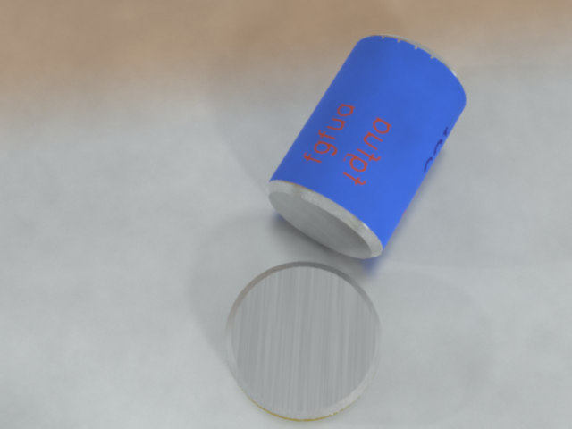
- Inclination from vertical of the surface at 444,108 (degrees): 39
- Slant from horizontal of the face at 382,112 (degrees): 2
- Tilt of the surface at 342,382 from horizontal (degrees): 0
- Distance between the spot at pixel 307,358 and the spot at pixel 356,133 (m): 0.12
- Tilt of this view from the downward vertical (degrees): 17
